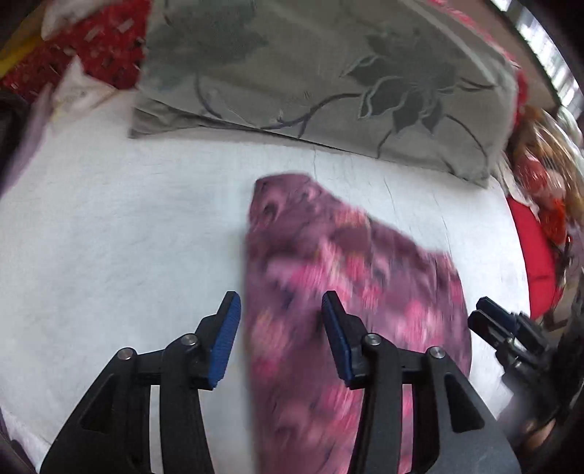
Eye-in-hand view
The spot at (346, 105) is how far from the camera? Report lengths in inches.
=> 8.1 inches
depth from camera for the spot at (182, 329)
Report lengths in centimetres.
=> 16.4 centimetres
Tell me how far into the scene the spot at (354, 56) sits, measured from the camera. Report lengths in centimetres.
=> 16.7 centimetres
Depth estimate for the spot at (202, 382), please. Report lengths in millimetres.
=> 62 millimetres
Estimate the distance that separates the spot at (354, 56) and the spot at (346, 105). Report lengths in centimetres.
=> 5.9 centimetres
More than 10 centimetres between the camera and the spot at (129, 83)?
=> Yes
